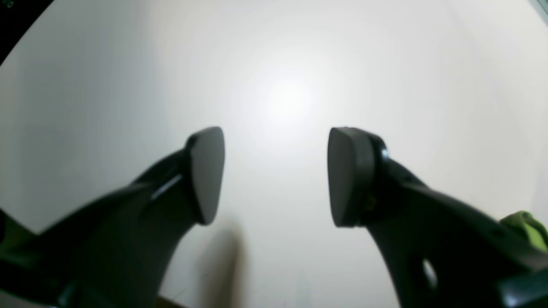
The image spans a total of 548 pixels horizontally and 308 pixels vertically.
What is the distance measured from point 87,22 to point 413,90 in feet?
1.180

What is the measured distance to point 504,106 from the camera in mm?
307

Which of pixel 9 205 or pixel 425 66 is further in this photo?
pixel 425 66

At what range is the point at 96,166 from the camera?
202 mm

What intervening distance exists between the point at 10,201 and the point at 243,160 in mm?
192

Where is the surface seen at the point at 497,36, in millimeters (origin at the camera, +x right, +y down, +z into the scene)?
(321, -177, 335)

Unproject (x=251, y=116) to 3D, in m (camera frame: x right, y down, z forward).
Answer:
(-0.028, -0.041, 0.239)

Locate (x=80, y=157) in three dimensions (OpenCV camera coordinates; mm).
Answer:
(-173, 1, 201)

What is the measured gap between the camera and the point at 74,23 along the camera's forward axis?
220 mm

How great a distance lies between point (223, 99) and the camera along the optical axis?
0.237m

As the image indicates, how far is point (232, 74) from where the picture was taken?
244mm

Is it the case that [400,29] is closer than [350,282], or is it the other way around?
[350,282]

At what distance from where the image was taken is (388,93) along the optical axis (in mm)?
276

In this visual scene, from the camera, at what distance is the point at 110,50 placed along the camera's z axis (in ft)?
0.733

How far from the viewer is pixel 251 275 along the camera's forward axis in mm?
206

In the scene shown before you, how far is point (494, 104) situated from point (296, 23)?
0.918 ft

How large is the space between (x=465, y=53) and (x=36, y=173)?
0.501 meters

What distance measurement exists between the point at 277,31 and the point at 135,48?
0.150 m

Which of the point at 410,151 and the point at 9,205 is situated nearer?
the point at 9,205

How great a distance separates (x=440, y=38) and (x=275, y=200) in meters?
0.314

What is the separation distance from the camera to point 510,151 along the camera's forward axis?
291mm
